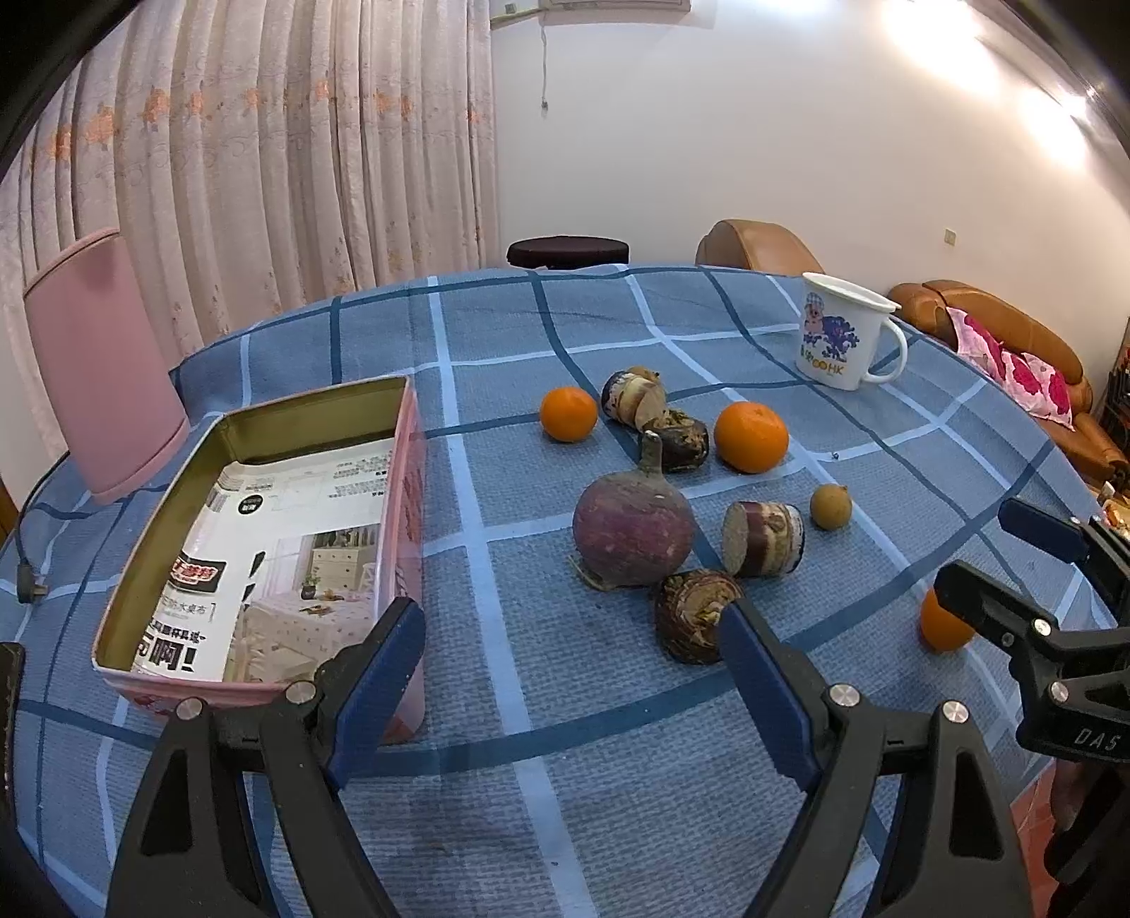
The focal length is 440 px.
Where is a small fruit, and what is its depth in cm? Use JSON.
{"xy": [566, 412], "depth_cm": 25.8}
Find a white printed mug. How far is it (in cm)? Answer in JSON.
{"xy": [845, 317], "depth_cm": 31.1}
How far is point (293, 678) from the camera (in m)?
0.14
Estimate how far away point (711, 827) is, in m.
0.10
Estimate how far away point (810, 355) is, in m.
0.36
